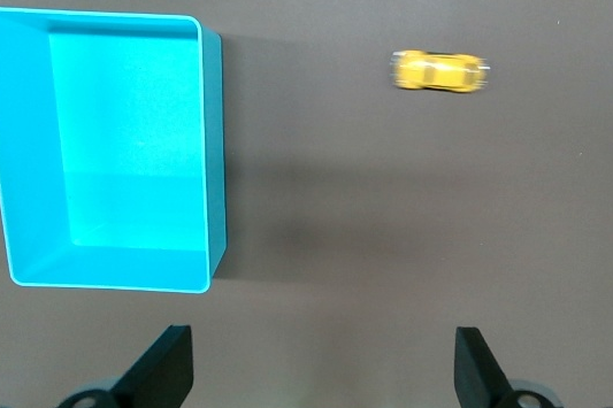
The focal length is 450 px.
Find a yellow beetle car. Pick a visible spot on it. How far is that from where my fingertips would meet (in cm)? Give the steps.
Where the fingertips would meet: at (326, 336), depth ≈ 16.4 cm
Yellow beetle car: at (415, 68), depth ≈ 56.7 cm
Ahead = object depth − fingertip depth = 56.7 − 16.4 = 40.3 cm
Right of the fingertips ≈ 8.8 cm
Down from the fingertips ≈ -18.9 cm
Total distance = √(ahead² + right² + down²) = √(40.3² + 8.8² + (-18.9)²) = 45.4 cm
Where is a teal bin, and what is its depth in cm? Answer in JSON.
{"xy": [104, 102], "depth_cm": 58.5}
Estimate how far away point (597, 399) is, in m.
0.691
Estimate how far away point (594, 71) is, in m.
0.573
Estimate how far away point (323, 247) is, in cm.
63.3
